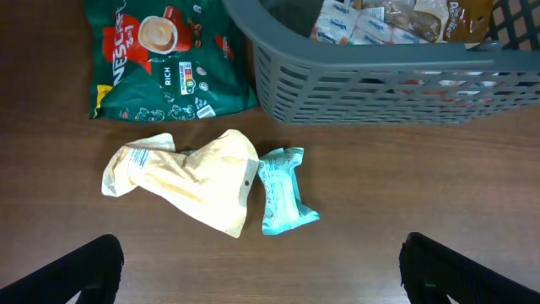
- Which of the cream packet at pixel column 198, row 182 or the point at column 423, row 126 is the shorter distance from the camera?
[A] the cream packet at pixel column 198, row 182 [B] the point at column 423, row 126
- A
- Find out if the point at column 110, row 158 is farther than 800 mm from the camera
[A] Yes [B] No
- B
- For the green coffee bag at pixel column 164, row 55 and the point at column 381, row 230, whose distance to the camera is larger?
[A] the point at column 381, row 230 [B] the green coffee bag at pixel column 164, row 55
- A
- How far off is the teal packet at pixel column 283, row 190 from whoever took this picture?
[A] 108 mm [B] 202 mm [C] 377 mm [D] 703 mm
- C
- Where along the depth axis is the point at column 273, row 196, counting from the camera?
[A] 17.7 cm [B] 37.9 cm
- B
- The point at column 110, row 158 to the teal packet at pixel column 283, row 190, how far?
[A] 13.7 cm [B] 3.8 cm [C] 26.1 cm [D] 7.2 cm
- C
